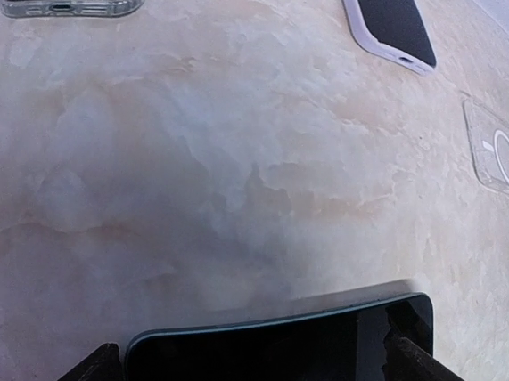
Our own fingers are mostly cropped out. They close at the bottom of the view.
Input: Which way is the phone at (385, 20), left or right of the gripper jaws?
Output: right
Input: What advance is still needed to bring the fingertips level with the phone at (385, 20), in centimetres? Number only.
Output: 14.1
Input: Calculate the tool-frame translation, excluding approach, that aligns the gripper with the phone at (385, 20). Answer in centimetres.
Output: right by 8.8 / up by 12.3
